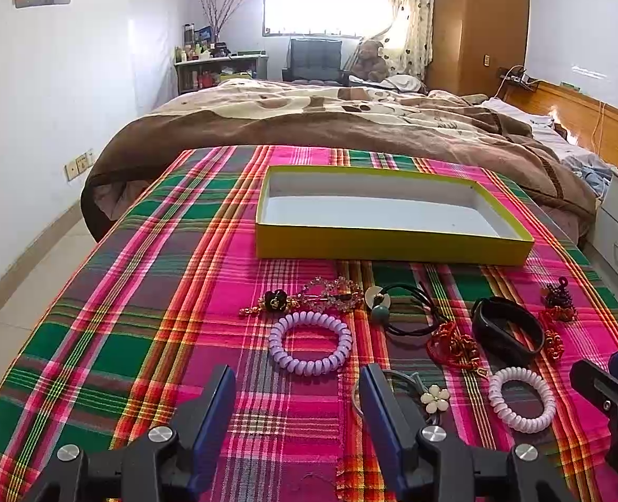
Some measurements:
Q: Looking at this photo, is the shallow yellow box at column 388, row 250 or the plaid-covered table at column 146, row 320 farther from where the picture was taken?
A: the shallow yellow box
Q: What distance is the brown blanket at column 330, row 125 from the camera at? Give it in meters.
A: 0.921m
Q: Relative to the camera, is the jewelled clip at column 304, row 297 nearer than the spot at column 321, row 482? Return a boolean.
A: false
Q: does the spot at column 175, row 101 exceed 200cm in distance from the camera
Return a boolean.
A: false
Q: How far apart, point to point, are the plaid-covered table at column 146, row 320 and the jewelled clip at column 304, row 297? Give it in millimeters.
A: 119mm
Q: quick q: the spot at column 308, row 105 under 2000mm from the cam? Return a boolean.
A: true
